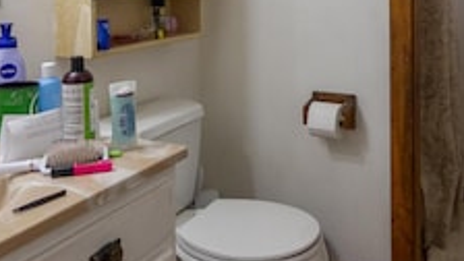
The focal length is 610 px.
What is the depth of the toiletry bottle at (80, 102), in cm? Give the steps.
Edges: (75, 54), (80, 140)
True size across the line of sight ≈ 18.9 cm
Size in pixels = √((80 - 75)² + (140 - 54)²) = 86 px
Distance from the camera = focal length × true size / size in pixels = 610 × 18.9 / 86 = 134.1 cm
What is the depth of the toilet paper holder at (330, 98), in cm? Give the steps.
Edges: (302, 110), (357, 110)
True size across the line of sight ≈ 20.4 cm
Size in pixels = 357 - 302 = 55 px
Distance from the camera = focal length × true size / size in pixels = 610 × 20.4 / 55 = 226.3 cm
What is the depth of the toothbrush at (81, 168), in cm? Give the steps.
Edges: (48, 172), (113, 164)
True size across the line of sight ≈ 12.7 cm
Size in pixels = √((113 - 48)² + (172 - 164)²) = 65 px
Distance from the camera = focal length × true size / size in pixels = 610 × 12.7 / 65 = 119.2 cm
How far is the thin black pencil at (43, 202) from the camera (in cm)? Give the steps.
Edges: (13, 212), (67, 191)
True size across the line of sight ≈ 9.8 cm
Size in pixels = √((67 - 13)² + (212 - 191)²) = 58 px
Distance from the camera = focal length × true size / size in pixels = 610 × 9.8 / 58 = 103.1 cm
